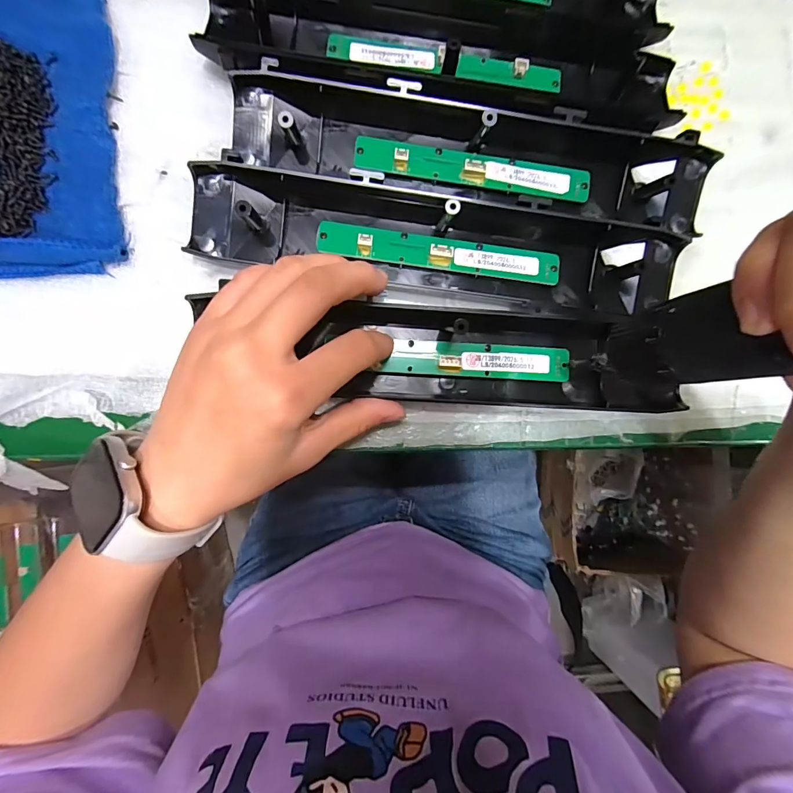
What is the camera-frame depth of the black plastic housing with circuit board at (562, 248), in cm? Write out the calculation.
Edges: (193, 216), (671, 283)
Real size parallel to the image plane ~ 26.8 cm
Size in pixels = sqrt((671 - 193)**2 + (283 - 216)**2) = 483 px
Focal length ~ 420 px
Depth = focal length * real size / size in pixels = 420 * 26.8 / 483 = 23.3 cm
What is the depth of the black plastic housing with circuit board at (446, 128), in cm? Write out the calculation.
Edges: (231, 85), (717, 161)
Real size parallel to the image plane ~ 27.8 cm
Size in pixels = sqrt((717 - 231)**2 + (161 - 85)**2) = 492 px
Depth = focal length * real size / size in pixels = 420 * 27.8 / 492 = 23.7 cm
